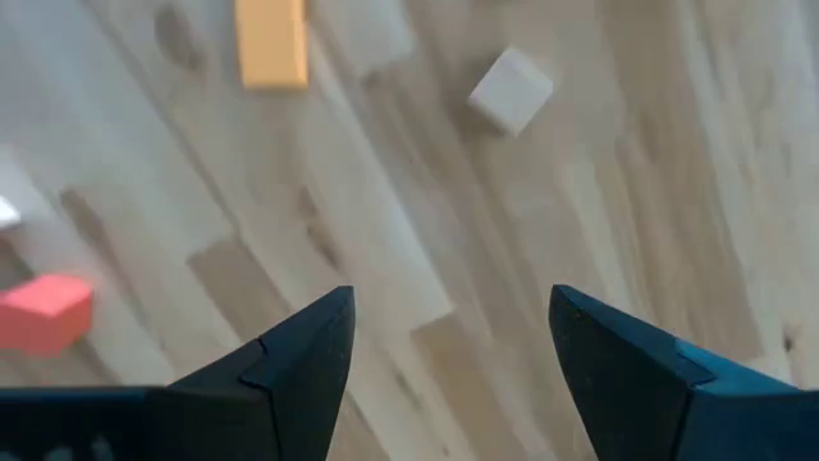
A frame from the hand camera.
Prompt: For a person facing the camera, which one is on their right, the orange block at pixel x=46, y=306 or the pale wood block at pixel x=509, y=95?
A: the pale wood block B: the orange block
Response: B: the orange block

Prompt: If the orange block at pixel x=46, y=306 is nudged a bit to the right in the camera view, does the horizontal gap between it and the pale wood block at pixel x=509, y=95 shrink?
A: yes B: no
Response: A: yes

